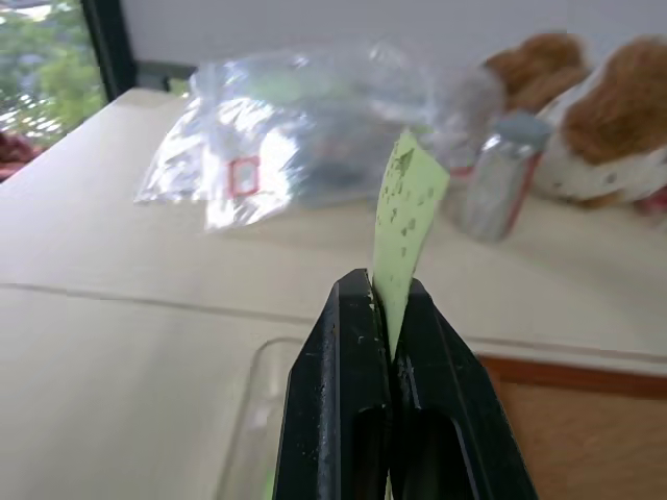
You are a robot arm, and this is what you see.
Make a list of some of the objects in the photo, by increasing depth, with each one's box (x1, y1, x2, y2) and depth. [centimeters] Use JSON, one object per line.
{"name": "silver can", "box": [460, 111, 551, 242], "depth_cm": 32.6}
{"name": "brown white plush toy", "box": [534, 36, 667, 208], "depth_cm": 33.1}

